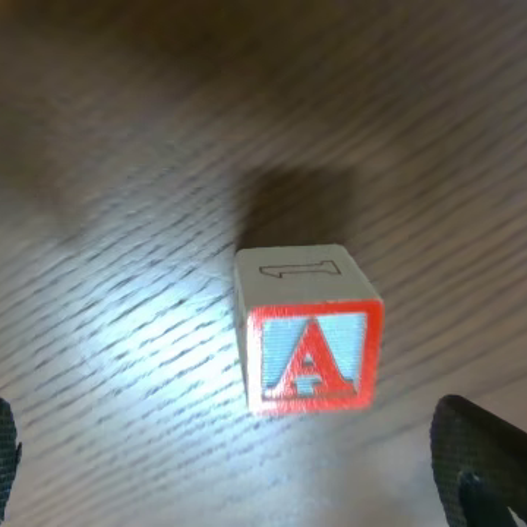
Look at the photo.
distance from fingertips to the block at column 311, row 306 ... 3.3 centimetres
